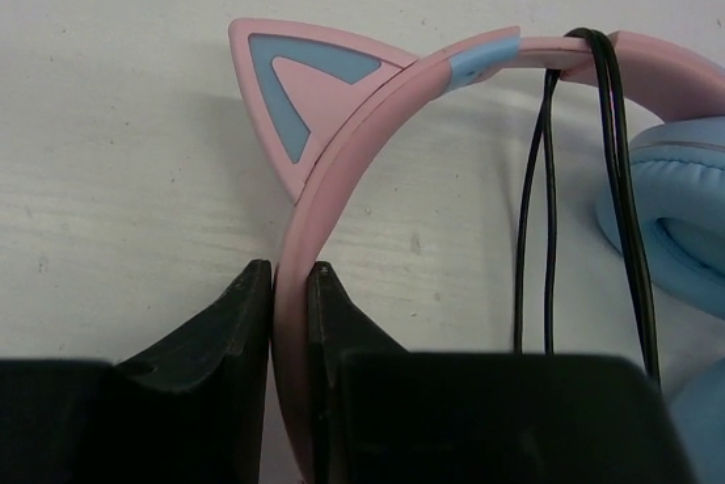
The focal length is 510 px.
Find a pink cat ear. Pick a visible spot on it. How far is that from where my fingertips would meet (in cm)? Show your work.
Where the fingertips would meet: at (289, 273), depth ≈ 14.9 cm
Pink cat ear: at (286, 79), depth ≈ 13.7 cm
Forward = object depth − fingertip depth = 13.7 − 14.9 = -1.2 cm
Right of the fingertips ≈ 0.0 cm
Down from the fingertips ≈ -5.3 cm
Straight-line distance = √(forward² + right² + down²) = √((-1.2)² + 0.0² + (-5.3)²) = 5.4 cm
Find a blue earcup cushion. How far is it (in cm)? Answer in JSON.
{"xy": [681, 210], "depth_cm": 14.7}
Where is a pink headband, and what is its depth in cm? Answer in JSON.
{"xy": [345, 158], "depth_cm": 13.3}
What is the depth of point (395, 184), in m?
0.183
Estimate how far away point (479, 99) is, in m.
0.198
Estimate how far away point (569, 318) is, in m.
0.186
